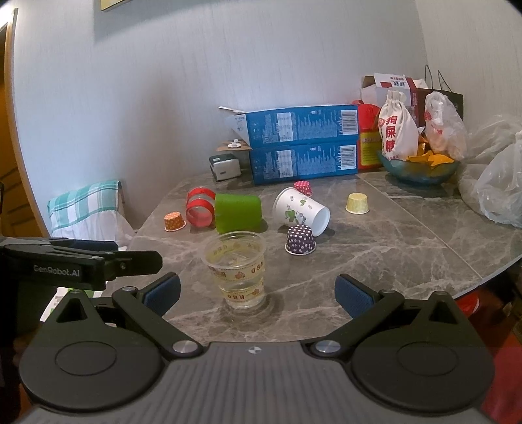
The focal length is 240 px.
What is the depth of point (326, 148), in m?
0.628
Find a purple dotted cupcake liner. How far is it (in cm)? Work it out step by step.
Position in the image: (301, 240)
Opposite edges: (294, 226), (303, 255)
Apparent size = sqrt((303 - 294)^2 + (255 - 226)^2) = 30 px
Real size ≈ 4.6 cm
Distance = focal length * real size / apparent size = 240 * 4.6 / 30 = 36.8 cm
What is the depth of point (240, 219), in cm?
42.6
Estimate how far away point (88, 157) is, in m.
0.830
